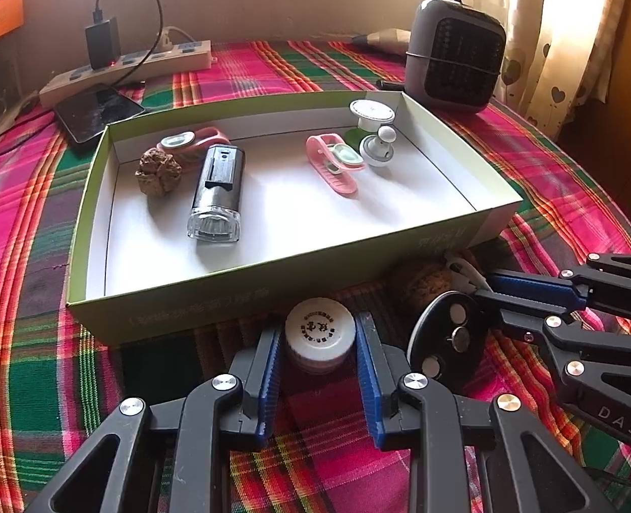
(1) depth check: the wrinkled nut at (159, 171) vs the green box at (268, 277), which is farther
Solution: The wrinkled nut.
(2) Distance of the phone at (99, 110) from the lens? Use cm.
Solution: About 23.3 centimetres.
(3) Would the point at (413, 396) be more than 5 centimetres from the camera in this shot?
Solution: Yes.
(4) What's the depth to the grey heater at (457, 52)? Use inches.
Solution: About 10.1 inches.
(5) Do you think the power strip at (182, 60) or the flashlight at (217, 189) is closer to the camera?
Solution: The flashlight.
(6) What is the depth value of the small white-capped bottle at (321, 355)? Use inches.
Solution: About 4.2 inches.
